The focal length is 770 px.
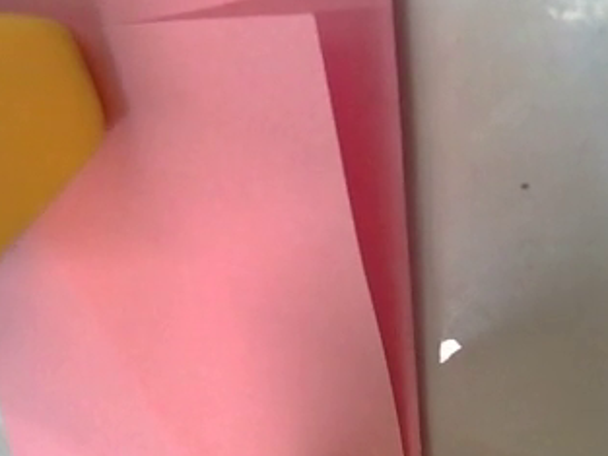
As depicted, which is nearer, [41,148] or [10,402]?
[41,148]

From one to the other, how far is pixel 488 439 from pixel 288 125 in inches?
1.37

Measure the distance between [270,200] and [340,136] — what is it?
0.039ft

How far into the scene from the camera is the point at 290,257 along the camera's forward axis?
0.08m

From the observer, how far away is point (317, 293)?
0.08 meters

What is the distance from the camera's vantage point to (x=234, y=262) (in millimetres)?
85

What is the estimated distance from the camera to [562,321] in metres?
0.06

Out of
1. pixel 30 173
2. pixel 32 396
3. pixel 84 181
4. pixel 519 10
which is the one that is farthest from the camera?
pixel 32 396

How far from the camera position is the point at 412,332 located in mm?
70

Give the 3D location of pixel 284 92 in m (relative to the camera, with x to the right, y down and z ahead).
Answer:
(-0.002, -0.013, 0.074)

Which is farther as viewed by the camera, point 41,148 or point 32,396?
point 32,396

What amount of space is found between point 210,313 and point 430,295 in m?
0.03

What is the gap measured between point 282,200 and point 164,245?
0.02 meters

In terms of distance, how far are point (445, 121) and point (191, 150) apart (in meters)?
0.03

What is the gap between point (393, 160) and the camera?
2.65 inches

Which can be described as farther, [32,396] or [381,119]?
[32,396]

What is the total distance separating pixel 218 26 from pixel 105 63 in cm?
2.0

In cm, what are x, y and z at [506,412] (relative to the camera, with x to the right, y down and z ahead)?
(1.8, 1.6, 6.6)

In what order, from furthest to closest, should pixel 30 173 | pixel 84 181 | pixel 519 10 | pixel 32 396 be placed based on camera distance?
1. pixel 32 396
2. pixel 84 181
3. pixel 30 173
4. pixel 519 10

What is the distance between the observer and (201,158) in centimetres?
8.4

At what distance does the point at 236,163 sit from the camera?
81 millimetres

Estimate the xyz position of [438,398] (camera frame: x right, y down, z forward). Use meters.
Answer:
(0.012, 0.016, 0.070)

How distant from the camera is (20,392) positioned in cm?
13.1
